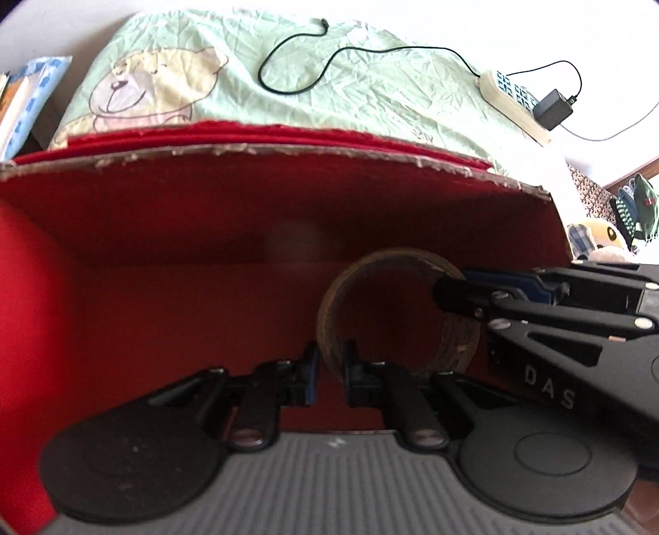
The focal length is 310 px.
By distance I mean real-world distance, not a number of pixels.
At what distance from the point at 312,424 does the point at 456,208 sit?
16.7 centimetres

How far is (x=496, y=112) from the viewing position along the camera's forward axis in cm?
39.1

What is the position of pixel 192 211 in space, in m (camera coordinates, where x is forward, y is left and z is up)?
(0.127, 0.066, 0.028)

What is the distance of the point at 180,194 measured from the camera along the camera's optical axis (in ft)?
0.37

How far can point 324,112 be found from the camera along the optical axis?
10.80 inches

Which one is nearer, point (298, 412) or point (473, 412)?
point (473, 412)

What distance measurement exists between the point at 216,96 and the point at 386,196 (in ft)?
0.72

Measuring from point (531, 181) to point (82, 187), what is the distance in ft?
1.59

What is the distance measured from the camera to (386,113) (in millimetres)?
301

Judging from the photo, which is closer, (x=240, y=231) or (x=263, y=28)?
(x=240, y=231)

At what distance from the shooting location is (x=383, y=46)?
342 mm

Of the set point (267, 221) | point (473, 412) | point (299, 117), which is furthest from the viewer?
point (299, 117)

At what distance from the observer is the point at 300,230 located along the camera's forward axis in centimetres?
16.7

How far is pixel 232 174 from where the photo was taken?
10.6 cm

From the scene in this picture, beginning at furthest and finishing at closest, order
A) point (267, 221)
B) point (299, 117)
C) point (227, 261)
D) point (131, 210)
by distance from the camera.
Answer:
1. point (299, 117)
2. point (227, 261)
3. point (267, 221)
4. point (131, 210)

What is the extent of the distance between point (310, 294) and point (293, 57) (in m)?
0.27

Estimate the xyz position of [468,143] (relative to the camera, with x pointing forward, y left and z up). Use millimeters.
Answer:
(334, -167, 161)

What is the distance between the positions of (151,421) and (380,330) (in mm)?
185

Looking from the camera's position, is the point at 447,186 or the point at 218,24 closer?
the point at 447,186

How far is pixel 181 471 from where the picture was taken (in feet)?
0.14

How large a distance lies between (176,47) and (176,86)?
0.08 meters

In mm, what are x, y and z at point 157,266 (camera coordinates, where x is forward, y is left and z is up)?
(183, 123, 3)

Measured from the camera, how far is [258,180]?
113mm
